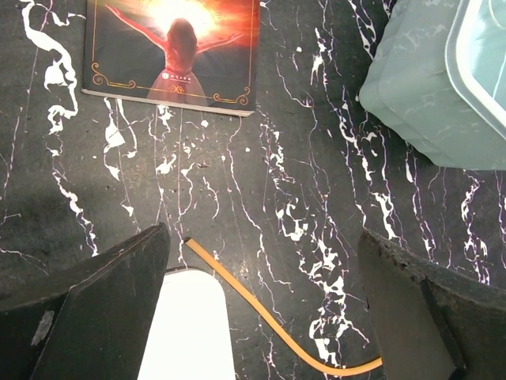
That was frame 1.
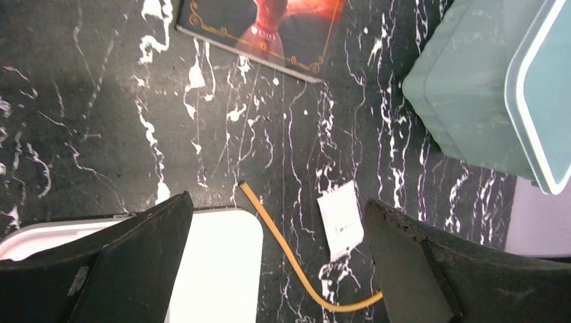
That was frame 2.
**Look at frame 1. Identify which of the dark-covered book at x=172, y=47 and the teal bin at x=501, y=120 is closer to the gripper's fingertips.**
The dark-covered book.

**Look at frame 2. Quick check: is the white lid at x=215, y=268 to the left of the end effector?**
Yes.

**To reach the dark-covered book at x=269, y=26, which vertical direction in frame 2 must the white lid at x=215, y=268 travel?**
Up.

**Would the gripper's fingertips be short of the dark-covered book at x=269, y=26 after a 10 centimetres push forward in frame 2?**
Yes.

